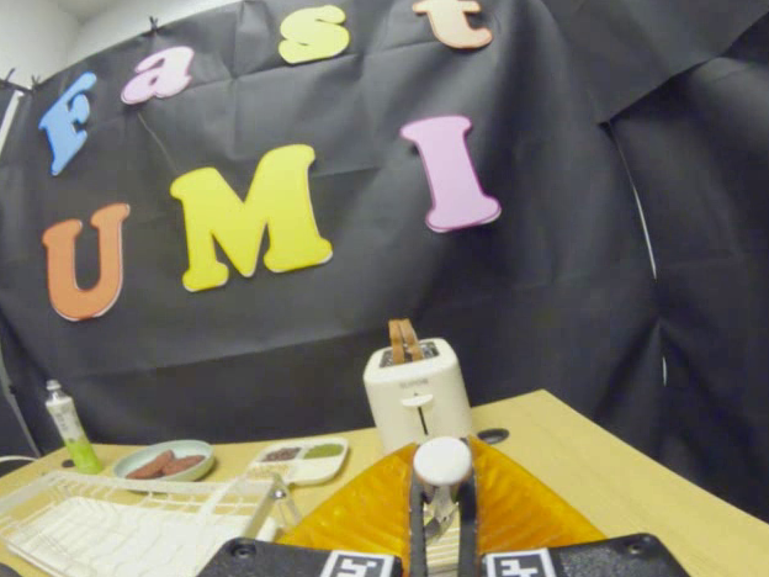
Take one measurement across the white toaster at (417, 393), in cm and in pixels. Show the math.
Physical size ≈ 11.4 cm
Endpoints: (370, 403), (462, 384)
Size in pixels = sqrt((462 - 370)^2 + (403 - 384)^2) = 94 px
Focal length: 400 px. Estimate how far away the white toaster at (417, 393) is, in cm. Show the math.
Depth = focal length * physical size / size in pixels = 400 * 11.4 / 94 = 48.5 cm
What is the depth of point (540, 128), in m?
0.850
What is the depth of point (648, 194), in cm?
79.1
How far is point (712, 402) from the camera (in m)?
0.680
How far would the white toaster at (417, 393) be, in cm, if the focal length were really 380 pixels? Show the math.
Depth = focal length * physical size / size in pixels = 380 * 11.4 / 94 = 46.1 cm
